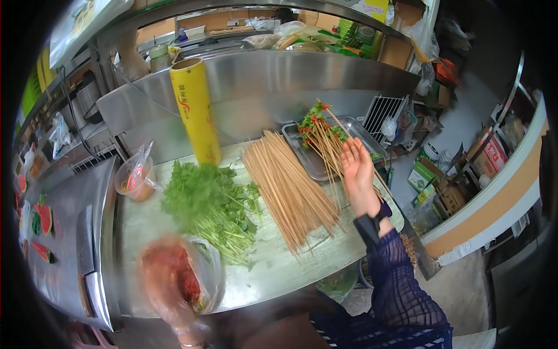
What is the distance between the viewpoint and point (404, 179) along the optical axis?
176.0 centimetres

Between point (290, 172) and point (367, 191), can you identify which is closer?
point (367, 191)

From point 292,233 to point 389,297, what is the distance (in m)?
0.32

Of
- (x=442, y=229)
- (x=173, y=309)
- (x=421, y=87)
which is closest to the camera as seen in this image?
(x=173, y=309)

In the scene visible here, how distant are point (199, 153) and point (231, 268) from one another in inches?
13.63

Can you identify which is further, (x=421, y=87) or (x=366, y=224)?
(x=421, y=87)

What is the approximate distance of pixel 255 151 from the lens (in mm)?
636

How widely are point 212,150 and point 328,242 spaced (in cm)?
44.5

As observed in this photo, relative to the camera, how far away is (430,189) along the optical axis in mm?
1294

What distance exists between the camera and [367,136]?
2.452ft

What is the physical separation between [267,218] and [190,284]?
0.28m

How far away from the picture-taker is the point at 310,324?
0.21 m

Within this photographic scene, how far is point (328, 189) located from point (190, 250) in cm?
44.6

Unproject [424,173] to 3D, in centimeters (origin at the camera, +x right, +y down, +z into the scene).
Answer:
(154.6, -3.1, 149.0)

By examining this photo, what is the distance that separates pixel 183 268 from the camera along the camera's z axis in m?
0.33

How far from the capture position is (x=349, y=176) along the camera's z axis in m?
0.41

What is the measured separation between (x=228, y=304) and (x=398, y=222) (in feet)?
1.93

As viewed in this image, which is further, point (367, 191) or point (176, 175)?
point (176, 175)

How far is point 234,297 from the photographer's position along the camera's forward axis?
0.35 meters

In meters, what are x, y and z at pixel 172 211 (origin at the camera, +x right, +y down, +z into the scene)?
(-0.325, 0.104, 0.448)

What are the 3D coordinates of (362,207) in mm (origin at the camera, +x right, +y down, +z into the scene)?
(172, 68, 354)

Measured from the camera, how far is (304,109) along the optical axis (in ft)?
2.24

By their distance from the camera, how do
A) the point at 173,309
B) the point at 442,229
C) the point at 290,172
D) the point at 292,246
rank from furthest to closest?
1. the point at 442,229
2. the point at 290,172
3. the point at 292,246
4. the point at 173,309
